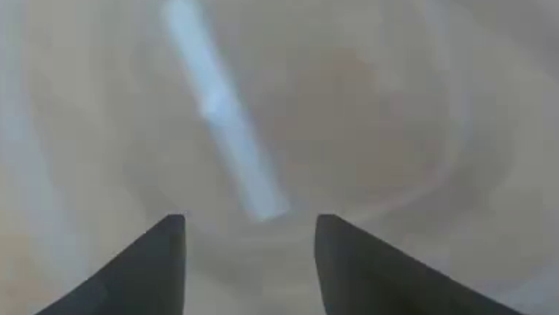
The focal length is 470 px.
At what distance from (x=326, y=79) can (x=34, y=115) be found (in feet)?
0.39

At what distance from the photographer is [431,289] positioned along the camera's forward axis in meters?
0.07

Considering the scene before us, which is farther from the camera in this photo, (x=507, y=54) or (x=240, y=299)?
(x=240, y=299)

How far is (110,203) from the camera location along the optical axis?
187mm

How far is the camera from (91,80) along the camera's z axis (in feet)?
0.59

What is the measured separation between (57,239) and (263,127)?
0.10 m

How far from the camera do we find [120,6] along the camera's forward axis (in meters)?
0.17

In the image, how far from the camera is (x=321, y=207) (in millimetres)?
176

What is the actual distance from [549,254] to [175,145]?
13.3 cm

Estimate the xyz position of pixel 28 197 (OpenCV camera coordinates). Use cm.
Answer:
(-10.8, 1.7, 19.1)

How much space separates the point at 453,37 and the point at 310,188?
6.9 cm

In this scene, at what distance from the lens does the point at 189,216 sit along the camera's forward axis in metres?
0.18

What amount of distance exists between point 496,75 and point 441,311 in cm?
11.7

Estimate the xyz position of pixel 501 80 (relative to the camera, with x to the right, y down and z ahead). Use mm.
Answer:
(70, -25, 162)

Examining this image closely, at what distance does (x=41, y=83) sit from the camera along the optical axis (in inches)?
7.21

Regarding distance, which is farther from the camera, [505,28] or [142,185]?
[142,185]

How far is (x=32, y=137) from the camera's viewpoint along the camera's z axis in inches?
7.36

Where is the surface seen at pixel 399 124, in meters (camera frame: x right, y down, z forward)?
(0.040, -0.011, 0.168)

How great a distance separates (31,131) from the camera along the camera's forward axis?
0.613ft

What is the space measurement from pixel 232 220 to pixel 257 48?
0.07 metres
